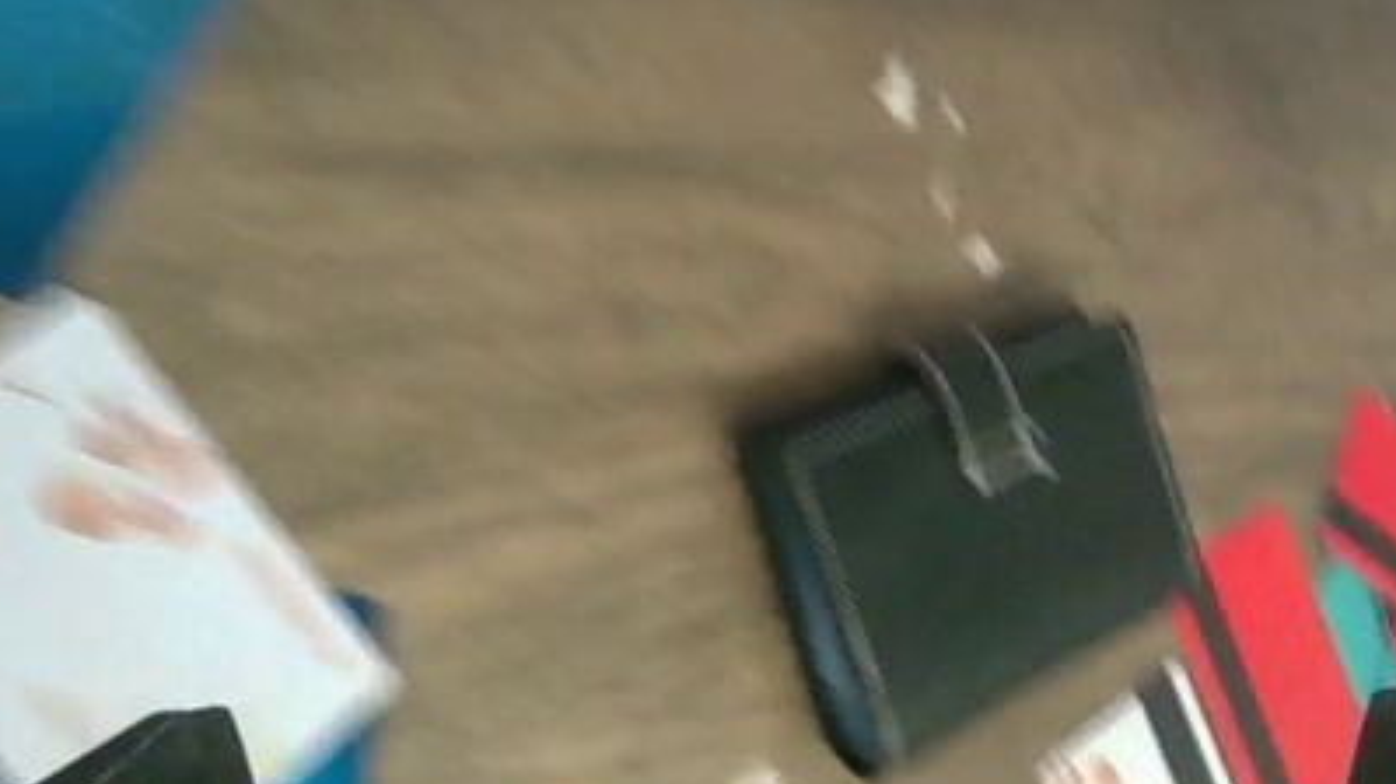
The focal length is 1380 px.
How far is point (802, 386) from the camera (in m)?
0.30
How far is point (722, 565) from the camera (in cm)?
28.3
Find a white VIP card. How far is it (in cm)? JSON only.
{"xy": [22, 519], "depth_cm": 21.5}
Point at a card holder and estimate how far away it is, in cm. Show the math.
Location: (970, 516)
Endpoints: (920, 344), (1022, 679)
Apparent size = √((1022 - 920)² + (679 - 344)²) = 350 px
True size ≈ 7.5 cm
Distance = focal length × true size / apparent size = 1380 × 7.5 / 350 = 29.6 cm
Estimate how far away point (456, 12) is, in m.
0.28
